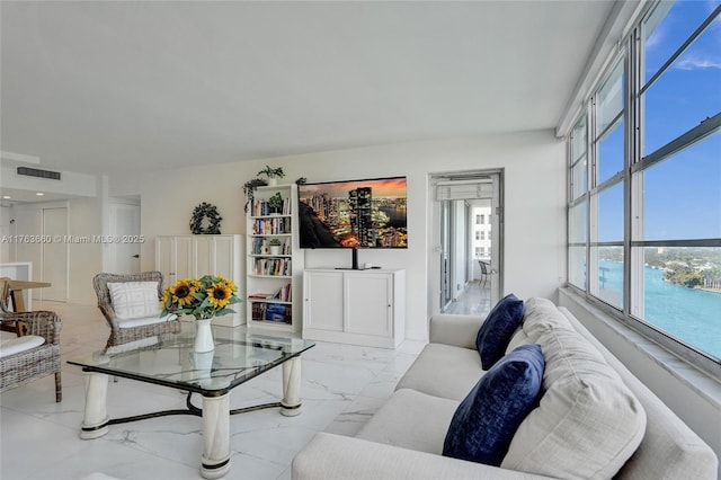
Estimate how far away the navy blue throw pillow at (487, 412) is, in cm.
105.3
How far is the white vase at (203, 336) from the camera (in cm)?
243.2
